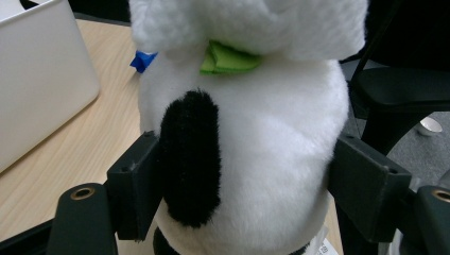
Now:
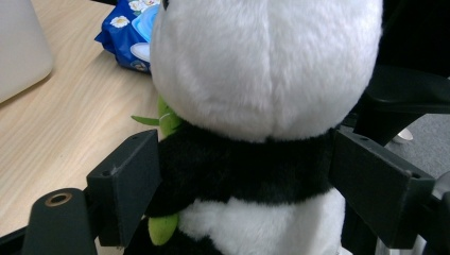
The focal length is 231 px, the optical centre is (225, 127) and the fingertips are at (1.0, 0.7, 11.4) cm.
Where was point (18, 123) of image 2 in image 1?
[79, 137]
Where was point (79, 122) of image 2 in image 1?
[122, 135]
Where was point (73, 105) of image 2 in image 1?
[117, 121]
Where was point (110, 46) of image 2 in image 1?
[142, 69]
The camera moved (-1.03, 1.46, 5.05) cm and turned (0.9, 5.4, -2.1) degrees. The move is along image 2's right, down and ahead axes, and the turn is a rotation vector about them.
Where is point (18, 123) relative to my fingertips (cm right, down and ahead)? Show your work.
Same point in image 1: (79, 137)
Lens distortion: small
With the camera's turn undone = (79, 137) rotated by (-0.9, -5.4, 2.1) degrees = (46, 135)
Parallax in x = 46 - 18 = 28 px
Pixels from centre = 46 - 225 = -179 px
Depth = (focal length * move right - pixels from centre * move ahead) / parallax = (231 * (-1.03) - (-179) * 5.05) / 28 = (-237.93 - (-903.95)) / 28 = 666.02 / 28 = 23.8 cm
Right of the camera ~ -21.5 cm
Down from the camera ~ -0.4 cm
Offset = (right, down, depth) - fingertips = (-21.5, -0.4, 23.8) - (1.0, 0.7, 11.4) = (-22.5, -1.1, 12.4) cm
Would the fingertips close on that exact spot? no
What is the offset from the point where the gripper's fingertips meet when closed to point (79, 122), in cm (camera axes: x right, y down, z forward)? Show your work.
Same point in image 1: (122, 135)
Lens distortion: small, but the shift is too small to rely on once the turn is undone
Depth by eye ~ 24.9 cm
Right of the camera ~ -15.9 cm
Down from the camera ~ -0.5 cm
Offset = (right, down, depth) - fingertips = (-15.9, -0.5, 24.9) - (1.0, 0.7, 11.4) = (-16.9, -1.2, 13.5) cm
Would the fingertips close on that exact spot? no
